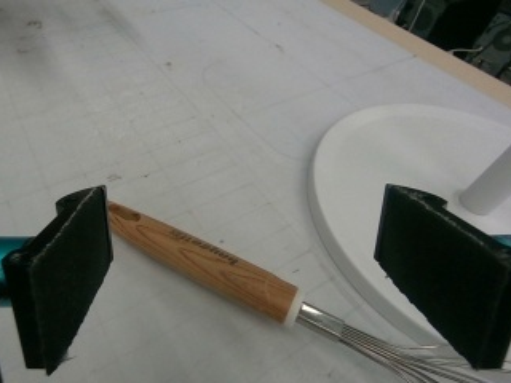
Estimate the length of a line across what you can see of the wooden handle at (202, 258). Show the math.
True size: about 1.8 cm
Opposite edges: (193, 278), (209, 245)
Size in the image = sqrt((209 - 193)^2 + (278 - 245)^2) = 37 px
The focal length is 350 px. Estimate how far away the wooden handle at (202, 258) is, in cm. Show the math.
Depth = focal length * true size / size in the image = 350 * 1.8 / 37 = 17.0 cm
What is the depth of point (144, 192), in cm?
21.9
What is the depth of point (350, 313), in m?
0.174
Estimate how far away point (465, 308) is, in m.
0.070
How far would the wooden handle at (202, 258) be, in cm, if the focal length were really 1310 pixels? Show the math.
Depth = focal length * true size / size in the image = 1310 * 1.8 / 37 = 63.7 cm
